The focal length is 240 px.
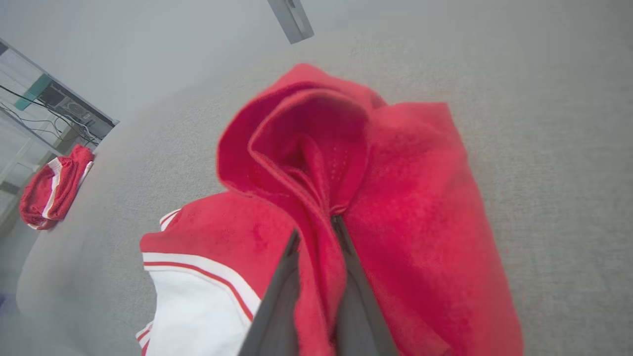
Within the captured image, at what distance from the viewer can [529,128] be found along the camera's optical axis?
0.155 metres

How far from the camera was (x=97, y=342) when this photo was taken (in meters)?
0.249

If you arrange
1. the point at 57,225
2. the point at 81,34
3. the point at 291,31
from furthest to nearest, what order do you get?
the point at 81,34 > the point at 291,31 > the point at 57,225

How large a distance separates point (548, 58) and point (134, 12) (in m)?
0.900

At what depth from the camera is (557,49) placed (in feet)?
0.579

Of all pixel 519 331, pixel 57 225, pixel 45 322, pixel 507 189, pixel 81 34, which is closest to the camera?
pixel 519 331

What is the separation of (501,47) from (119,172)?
20.44 inches

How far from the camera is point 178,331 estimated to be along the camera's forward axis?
0.189 m

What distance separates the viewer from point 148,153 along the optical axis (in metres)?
0.375

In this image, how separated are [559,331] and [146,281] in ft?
1.051

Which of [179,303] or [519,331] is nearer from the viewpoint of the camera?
[519,331]

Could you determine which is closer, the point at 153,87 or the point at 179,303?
the point at 179,303

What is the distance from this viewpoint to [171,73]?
802 mm

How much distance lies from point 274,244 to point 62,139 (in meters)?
2.437

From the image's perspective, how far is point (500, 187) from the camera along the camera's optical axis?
14.6 cm

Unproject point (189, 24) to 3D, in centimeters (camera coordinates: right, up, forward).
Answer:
(-34.2, 46.6, 64.3)

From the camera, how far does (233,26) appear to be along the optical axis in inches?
24.83

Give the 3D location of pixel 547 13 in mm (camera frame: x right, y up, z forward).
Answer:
(202, 161, 199)

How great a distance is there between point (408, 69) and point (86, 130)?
2.186 m

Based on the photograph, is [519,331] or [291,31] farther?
[291,31]

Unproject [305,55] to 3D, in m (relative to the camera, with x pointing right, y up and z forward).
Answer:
(-0.015, 0.194, 0.330)

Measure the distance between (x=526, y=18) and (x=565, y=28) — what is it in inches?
1.32

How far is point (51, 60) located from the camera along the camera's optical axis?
2.678 feet
